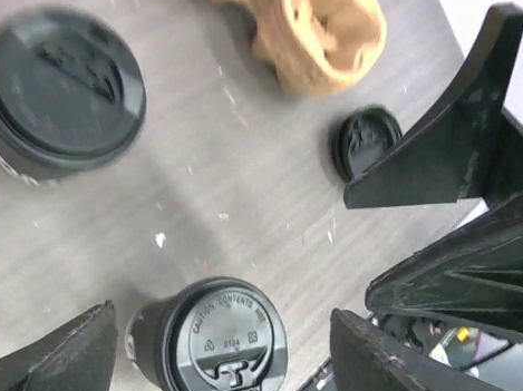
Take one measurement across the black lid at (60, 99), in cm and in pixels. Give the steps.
True size ~ 8.6 cm
Edge pixels: (40, 162), (89, 16)
Size in the image = sqrt((89 - 40)**2 + (162 - 16)**2) = 154 px
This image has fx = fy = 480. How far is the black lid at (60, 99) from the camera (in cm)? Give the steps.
Distance = focal length * true size / size in the image = 480 * 8.6 / 154 = 26.8 cm
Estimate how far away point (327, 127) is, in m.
0.51
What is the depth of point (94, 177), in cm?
37.7
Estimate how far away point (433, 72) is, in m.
0.61
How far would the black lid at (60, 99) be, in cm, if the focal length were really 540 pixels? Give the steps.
Distance = focal length * true size / size in the image = 540 * 8.6 / 154 = 30.2 cm
